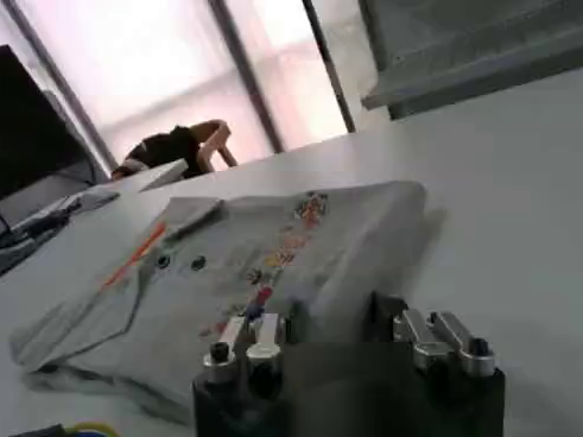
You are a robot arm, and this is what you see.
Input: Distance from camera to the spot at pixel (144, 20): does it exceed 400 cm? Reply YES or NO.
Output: NO.
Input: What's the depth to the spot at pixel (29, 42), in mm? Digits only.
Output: 2295
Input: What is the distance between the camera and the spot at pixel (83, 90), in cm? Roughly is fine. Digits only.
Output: 235
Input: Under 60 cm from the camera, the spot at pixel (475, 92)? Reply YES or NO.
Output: NO.
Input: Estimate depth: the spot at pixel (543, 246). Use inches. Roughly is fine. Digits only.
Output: 8
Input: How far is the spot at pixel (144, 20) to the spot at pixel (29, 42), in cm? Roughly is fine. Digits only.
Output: 83
